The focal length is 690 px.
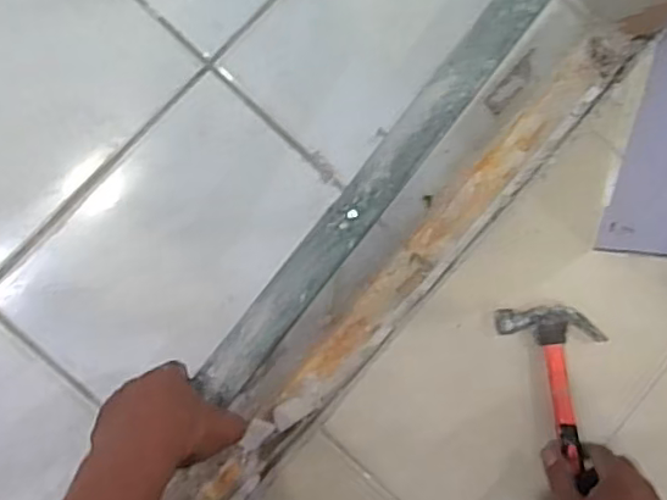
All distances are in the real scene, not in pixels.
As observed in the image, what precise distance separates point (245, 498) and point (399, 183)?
32.0 centimetres

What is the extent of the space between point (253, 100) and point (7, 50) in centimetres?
22.7

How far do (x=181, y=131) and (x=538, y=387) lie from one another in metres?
0.420

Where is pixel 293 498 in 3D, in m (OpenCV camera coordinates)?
(-0.036, 0.225, 0.635)

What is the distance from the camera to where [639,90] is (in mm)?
658

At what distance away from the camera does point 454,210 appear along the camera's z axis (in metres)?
0.672

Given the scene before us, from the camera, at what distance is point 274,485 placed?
637 millimetres

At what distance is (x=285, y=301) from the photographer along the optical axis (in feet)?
1.842

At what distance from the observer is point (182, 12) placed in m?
0.672

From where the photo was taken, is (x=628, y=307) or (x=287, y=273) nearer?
(x=287, y=273)

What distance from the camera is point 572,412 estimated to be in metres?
0.632

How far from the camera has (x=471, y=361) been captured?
65.4 centimetres

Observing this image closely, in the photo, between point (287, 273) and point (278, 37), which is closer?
point (287, 273)

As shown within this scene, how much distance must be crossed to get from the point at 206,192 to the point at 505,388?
1.126 ft

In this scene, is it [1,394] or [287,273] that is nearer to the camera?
[287,273]

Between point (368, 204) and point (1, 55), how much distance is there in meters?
0.376

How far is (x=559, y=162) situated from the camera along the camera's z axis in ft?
2.150

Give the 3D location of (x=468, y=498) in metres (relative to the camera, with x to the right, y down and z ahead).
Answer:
(0.128, 0.233, 0.647)

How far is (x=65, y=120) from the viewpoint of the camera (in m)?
0.662

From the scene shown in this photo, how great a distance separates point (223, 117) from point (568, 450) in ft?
1.479

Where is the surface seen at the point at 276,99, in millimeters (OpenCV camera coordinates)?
(-56, -148, 676)
